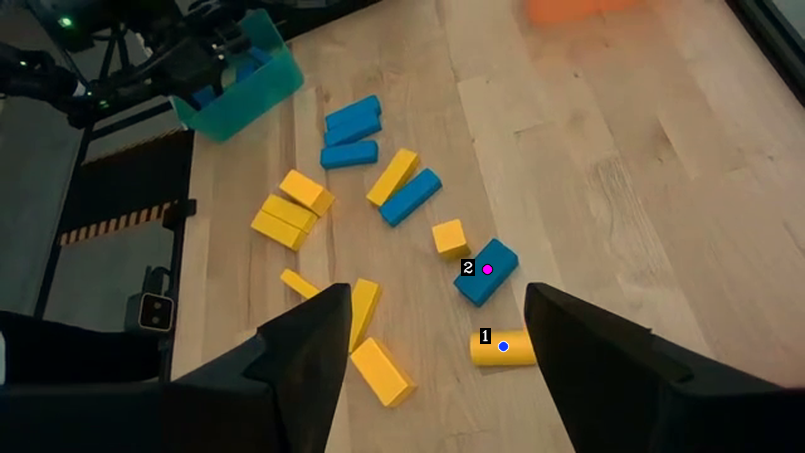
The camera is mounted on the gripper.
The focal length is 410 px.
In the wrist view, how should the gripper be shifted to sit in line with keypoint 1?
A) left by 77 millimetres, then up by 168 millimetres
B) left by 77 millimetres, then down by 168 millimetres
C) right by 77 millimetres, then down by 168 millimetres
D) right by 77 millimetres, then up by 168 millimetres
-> C)
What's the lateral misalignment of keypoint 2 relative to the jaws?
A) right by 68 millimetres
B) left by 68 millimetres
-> A)
